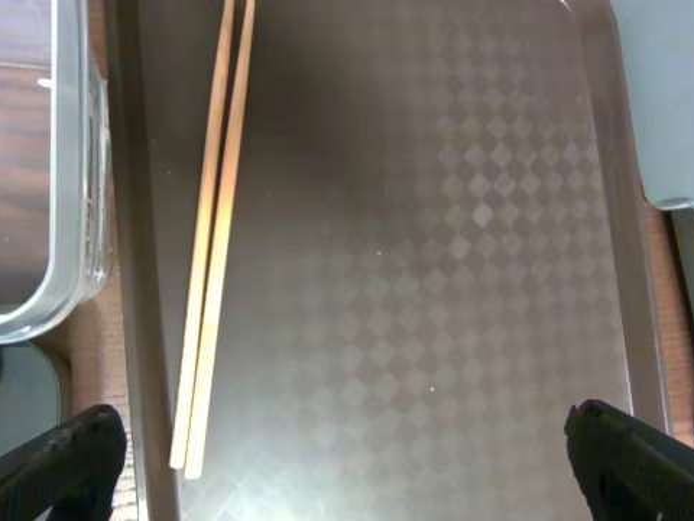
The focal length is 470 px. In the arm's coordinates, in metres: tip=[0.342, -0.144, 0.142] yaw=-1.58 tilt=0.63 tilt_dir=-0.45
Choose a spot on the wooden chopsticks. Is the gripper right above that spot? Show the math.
Wooden chopsticks: pixel (211, 246)
Where the gripper would land: (258, 358)
Gap right in the picture: about -0.025 m
Gap up in the picture: about 0.055 m
Picture right, in the arm's axes = (cos(yaw), sin(yaw)) = (cos(-1.58), sin(-1.58)) = (-0.009, -1.000)
Picture up, in the arm's axes = (-sin(yaw), cos(yaw)) = (1.000, -0.009)
Move = gap right * picture right + gap up * picture up = -0.025 * (-0.009, -1.000) + 0.055 * (1.000, -0.009) = (0.055, 0.025) m
New position = tip + move = (0.342, -0.144) + (0.055, 0.025) = (0.397, -0.119) m
Length of the move = sqrt(0.055^2 + 0.025^2) = 0.060 m
Lined up (within 0.02 m)? 0.060 >= 0.02, so no
